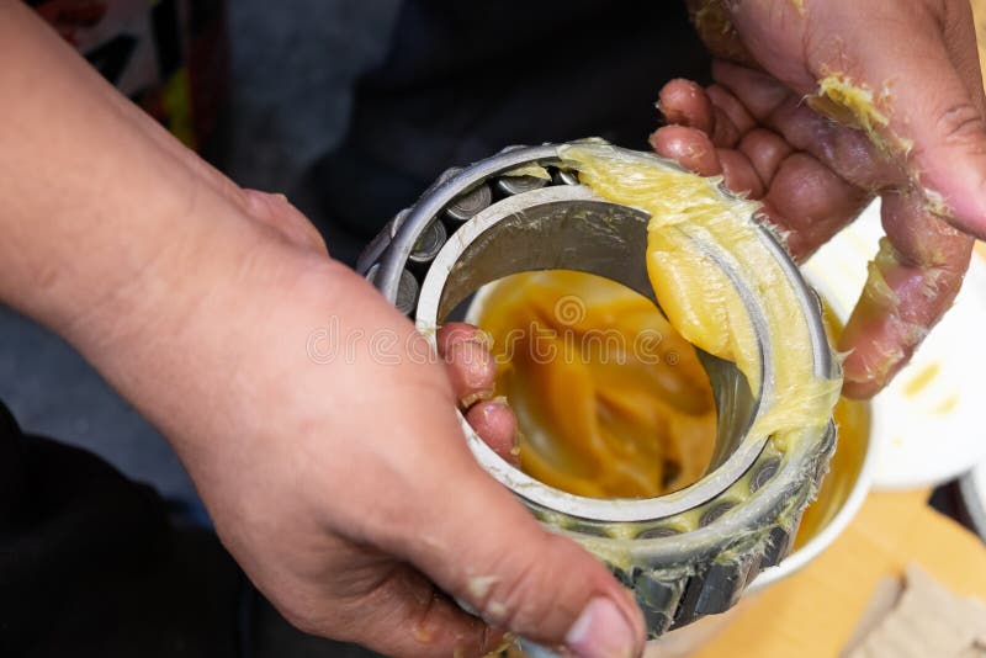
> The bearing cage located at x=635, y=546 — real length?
120 mm
